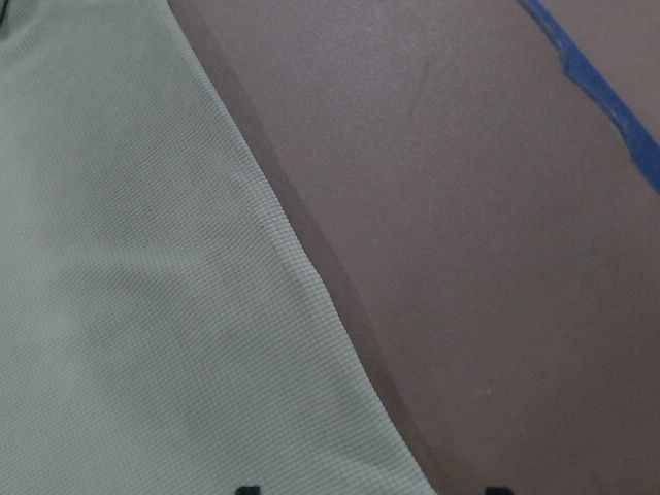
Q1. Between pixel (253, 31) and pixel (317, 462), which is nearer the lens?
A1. pixel (317, 462)

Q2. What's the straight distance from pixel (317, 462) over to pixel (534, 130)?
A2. around 14.6 centimeters

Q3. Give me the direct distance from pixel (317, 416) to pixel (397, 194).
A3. around 8.9 centimeters

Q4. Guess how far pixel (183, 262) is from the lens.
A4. around 20.3 centimeters

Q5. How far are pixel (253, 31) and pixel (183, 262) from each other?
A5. around 11.1 centimeters

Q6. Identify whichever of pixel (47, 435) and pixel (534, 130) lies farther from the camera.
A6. pixel (47, 435)

